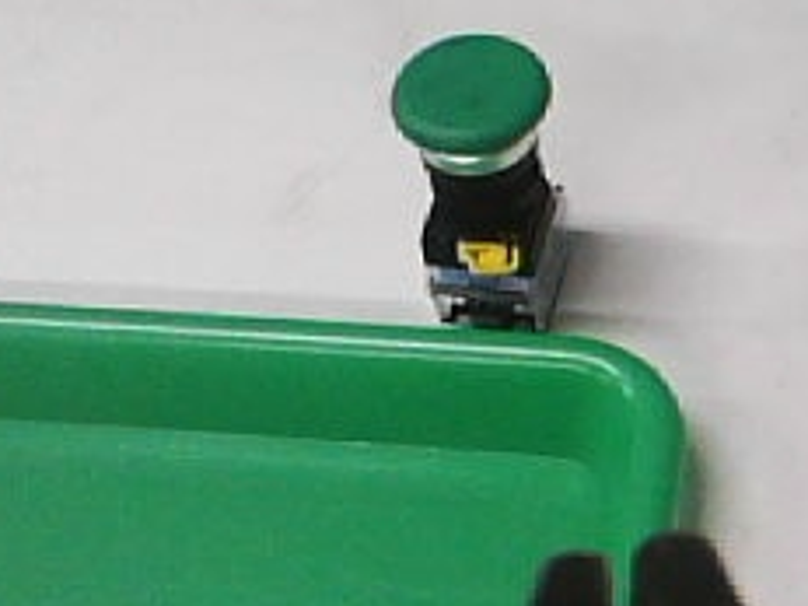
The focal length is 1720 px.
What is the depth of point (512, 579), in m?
0.404
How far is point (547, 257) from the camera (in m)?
0.440
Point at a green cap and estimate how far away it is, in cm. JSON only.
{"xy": [470, 92], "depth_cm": 40.2}
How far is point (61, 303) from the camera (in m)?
0.469
